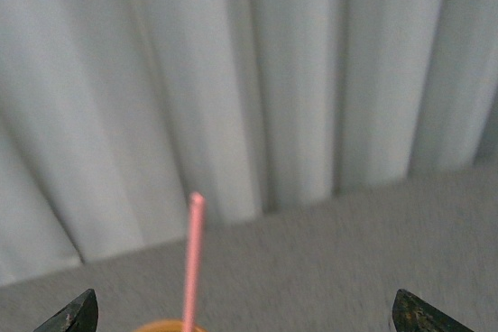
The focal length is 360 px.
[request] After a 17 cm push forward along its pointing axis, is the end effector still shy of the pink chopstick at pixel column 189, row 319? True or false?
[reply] false
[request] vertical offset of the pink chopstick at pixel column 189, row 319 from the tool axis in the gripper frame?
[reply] 11.9 cm down
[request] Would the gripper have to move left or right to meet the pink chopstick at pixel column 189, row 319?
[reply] left
